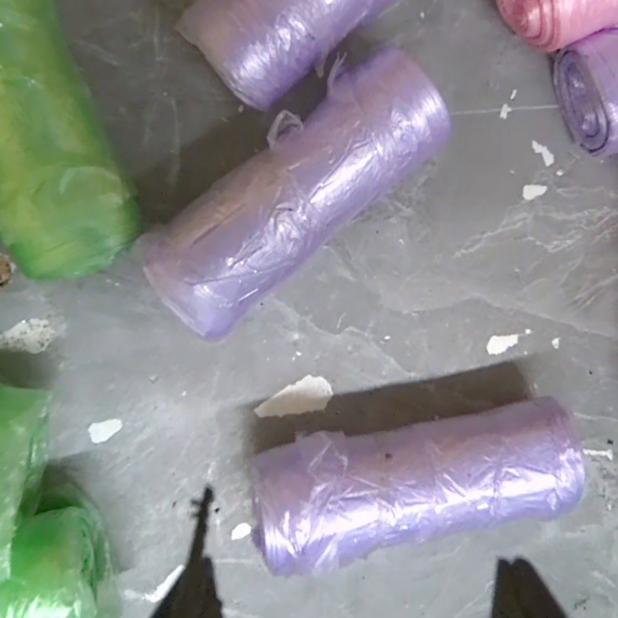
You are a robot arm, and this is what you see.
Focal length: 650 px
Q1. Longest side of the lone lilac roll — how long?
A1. 10.6 cm

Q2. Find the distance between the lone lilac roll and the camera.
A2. 20.0 cm

